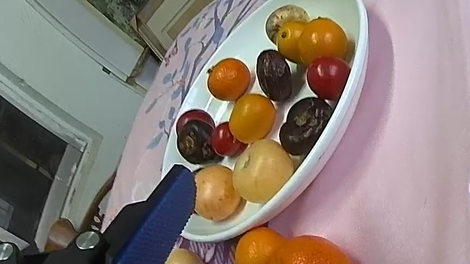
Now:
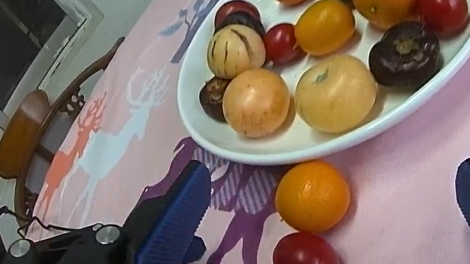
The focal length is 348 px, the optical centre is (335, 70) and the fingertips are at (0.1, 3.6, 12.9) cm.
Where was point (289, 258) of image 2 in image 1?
out of view
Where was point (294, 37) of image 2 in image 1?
[231, 133]
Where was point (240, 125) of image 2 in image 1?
[206, 213]
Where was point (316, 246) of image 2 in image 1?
out of view
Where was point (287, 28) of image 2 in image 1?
[225, 126]
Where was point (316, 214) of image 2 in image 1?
out of view
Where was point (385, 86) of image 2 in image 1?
[295, 155]
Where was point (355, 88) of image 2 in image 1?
[271, 165]
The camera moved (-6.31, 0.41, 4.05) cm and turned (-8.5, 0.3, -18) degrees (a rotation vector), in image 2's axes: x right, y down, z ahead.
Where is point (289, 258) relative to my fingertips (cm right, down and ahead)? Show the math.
Same point in image 1: out of view, so can't triangulate
Depth by eye: about 13.8 cm
Right of the camera: about -2.0 cm
Down from the camera: about 8.4 cm
From the fingertips = (right, down, depth) - fingertips = (-2.0, 8.4, 13.8) - (0.1, 3.6, 12.9) = (-2.1, 4.8, 0.9) cm
Would the fingertips close on that exact spot? no
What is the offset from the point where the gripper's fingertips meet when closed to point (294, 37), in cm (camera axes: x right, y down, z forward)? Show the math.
Same point in image 1: (231, 133)
Lens distortion: small
Corrected for the turn = (231, 133) rotated by (8.5, -0.3, 18) degrees = (224, 47)
Disparity in x = 224 - 294 = -70 px
Pixels from centre = 224 - 335 = -111 px
Depth = (focal length * move right - pixels from centre * move ahead) / disparity = (348 * (-6.31) - (-111) * 4.05) / (-70) = (-2195.88 - (-449.55)) / (-70) = -1746.33 / (-70) = 24.9 cm
Right of the camera = (x - centre x) * depth / focal length = (294 - 335) * 24.9 / 348 = -2.9 cm
Down from the camera = (y - centre y) * depth / focal length = (37 - 70) * 24.9 / 348 = -2.4 cm
From the fingertips = (right, down, depth) - fingertips = (-2.9, -2.4, 24.9) - (0.1, 3.6, 12.9) = (-3.0, -6.0, 12.0) cm
Would the fingertips close on that exact spot? no
